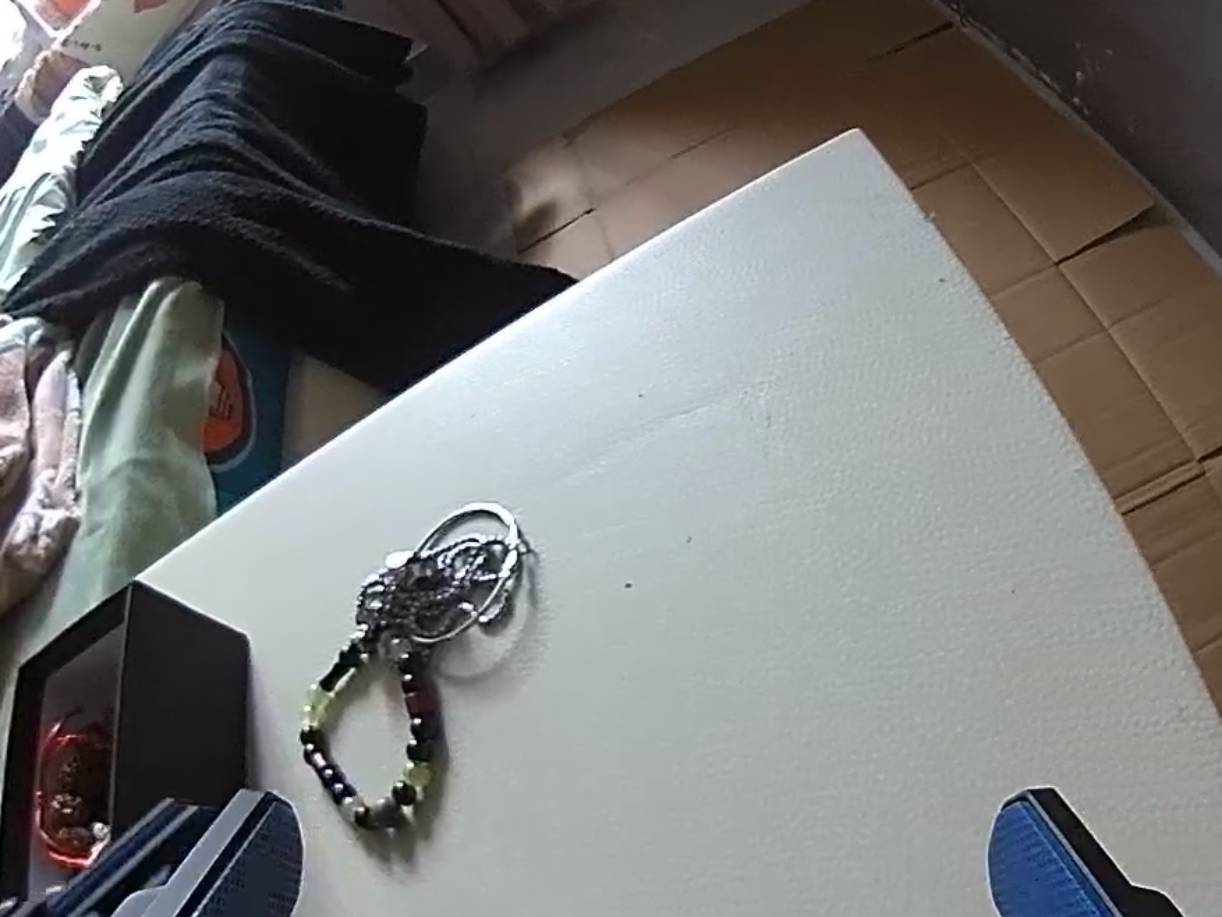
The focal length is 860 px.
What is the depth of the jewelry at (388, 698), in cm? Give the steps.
Actual size ≈ 10.8 cm
Endpoints: (341, 810), (470, 505)
Apparent size = √((470 − 341)² + (810 − 505)²) = 331 px
Distance from the camera = focal length × actual size / apparent size = 860 × 10.8 / 331 = 28.1 cm
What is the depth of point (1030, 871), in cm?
9.6
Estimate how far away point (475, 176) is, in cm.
124.9
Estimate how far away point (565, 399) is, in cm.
28.0
